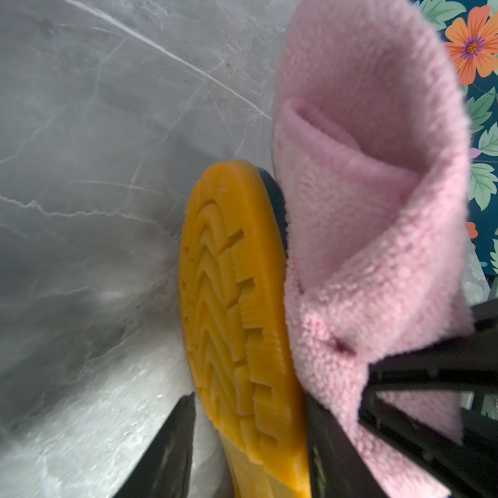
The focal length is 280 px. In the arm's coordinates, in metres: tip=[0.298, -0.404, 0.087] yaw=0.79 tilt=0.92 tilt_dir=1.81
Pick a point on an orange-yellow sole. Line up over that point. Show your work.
Orange-yellow sole: pixel (232, 260)
Spot straight below the gripper: (255, 407)
Error right in the picture: about -0.015 m
Error up in the picture: about 0.045 m
Picture right, in the arm's axes = (cos(yaw), sin(yaw)) = (cos(0.79), sin(0.79)) = (0.704, 0.710)
Picture up, in the arm's axes = (-sin(yaw), cos(yaw)) = (-0.710, 0.704)
Move = error right * picture right + error up * picture up = -0.015 * (0.704, 0.710) + 0.045 * (-0.710, 0.704) = (-0.043, 0.021) m
Goal = tip + move = (0.298, -0.404) + (-0.043, 0.021) = (0.255, -0.383) m
Distance to move = sqrt((-0.043)^2 + 0.021^2) = 0.048 m
Lined up already (within 0.02 m)? 0.048 >= 0.02, so no
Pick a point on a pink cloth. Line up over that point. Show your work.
Pink cloth: pixel (362, 61)
Spot straight below the gripper: (255, 407)
Error right in the picture: about -0.012 m (as if seen from straight overhead; perspective puts the point's pixel right of the landing spot)
Error up in the picture: about 0.079 m
Picture right, in the arm's axes = (cos(yaw), sin(yaw)) = (cos(0.79), sin(0.79)) = (0.704, 0.710)
Picture up, in the arm's axes = (-sin(yaw), cos(yaw)) = (-0.710, 0.704)
Move = error right * picture right + error up * picture up = -0.012 * (0.704, 0.710) + 0.079 * (-0.710, 0.704) = (-0.065, 0.047) m
Goal = tip + move = (0.298, -0.404) + (-0.065, 0.047) = (0.233, -0.357) m
Distance to move = sqrt((-0.065)^2 + 0.047^2) = 0.080 m
Lined up already (within 0.02 m)? 0.080 >= 0.02, so no
